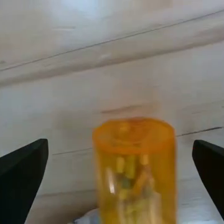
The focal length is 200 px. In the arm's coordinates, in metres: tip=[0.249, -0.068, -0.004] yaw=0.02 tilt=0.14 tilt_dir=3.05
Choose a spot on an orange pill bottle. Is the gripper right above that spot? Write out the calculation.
Orange pill bottle: at (134, 167)
Going straight down, the gripper lands at: (122, 147)
Gap right in the picture ≈ 0.008 m
Gap up in the picture ≈ -0.011 m
Picture right, in the arm's axes = (cos(yaw), sin(yaw)) = (cos(0.02), sin(0.02)) = (1.000, 0.020)
Picture up, in the arm's axes = (-sin(yaw), cos(yaw)) = (-0.020, 1.000)
Move = gap right × picture right + gap up × picture up = 0.008 × (1.000, 0.020) + (-0.011) × (-0.020, 1.000) = (0.008, -0.011) m
New position = tip + move = (0.249, -0.068) + (0.008, -0.011) = (0.257, -0.079) m
Length of the move = √(0.008² + (-0.011)²) = 0.014 m
Lined up (within 0.02 m)? 0.014 < 0.02, so yes
